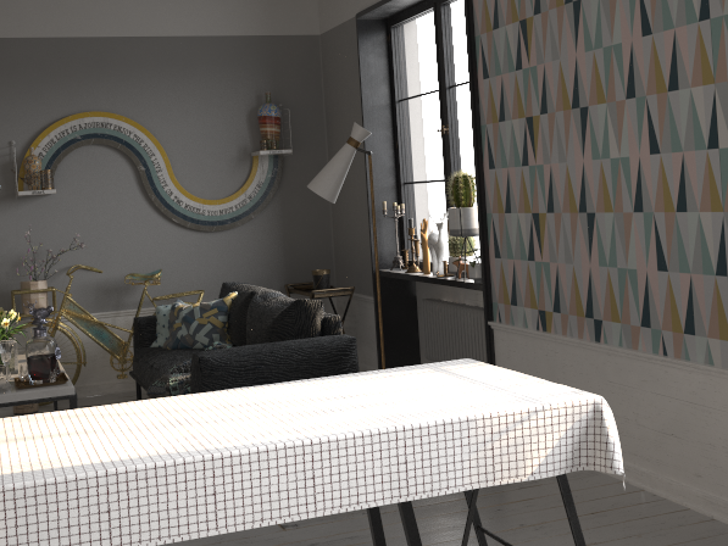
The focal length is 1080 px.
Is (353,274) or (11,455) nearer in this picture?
(11,455)

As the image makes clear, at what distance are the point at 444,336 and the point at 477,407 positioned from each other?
4306 mm

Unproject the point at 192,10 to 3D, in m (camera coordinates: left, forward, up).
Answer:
(1.31, 8.10, 2.00)

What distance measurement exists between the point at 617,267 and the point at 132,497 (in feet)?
9.52

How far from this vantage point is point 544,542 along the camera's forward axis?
4.13 meters

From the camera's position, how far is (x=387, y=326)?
25.3 ft

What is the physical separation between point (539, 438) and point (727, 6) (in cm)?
201

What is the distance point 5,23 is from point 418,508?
4951mm

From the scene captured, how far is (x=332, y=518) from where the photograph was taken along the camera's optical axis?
4.62 meters

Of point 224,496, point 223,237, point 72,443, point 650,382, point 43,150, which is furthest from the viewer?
point 223,237

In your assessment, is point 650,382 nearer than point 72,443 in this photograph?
No

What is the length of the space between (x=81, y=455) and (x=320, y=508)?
0.57 metres

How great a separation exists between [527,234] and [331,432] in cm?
308

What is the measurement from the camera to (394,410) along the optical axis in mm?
2856

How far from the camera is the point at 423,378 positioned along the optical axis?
130 inches

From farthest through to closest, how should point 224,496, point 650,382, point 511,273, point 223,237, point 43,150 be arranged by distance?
1. point 223,237
2. point 43,150
3. point 511,273
4. point 650,382
5. point 224,496

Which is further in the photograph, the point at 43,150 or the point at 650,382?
the point at 43,150

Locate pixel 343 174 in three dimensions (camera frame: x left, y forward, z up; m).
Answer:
(0.10, 5.32, 0.49)

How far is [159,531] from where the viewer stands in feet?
8.08

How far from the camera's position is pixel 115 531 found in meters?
2.43

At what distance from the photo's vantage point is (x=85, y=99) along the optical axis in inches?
310

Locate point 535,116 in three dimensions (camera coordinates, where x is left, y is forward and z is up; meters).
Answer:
(-0.86, 5.33, 0.78)

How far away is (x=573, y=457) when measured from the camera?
2830 millimetres
